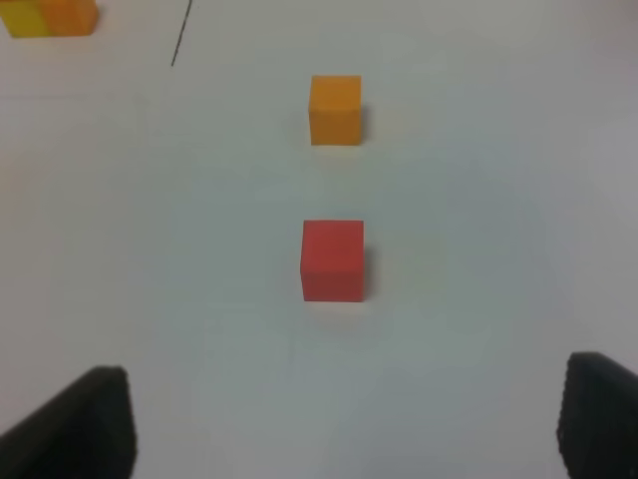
- far object the orange block at (335, 110) vs the red block at (333, 260): the orange block
- the orange block at (335, 110) width (real): 41mm
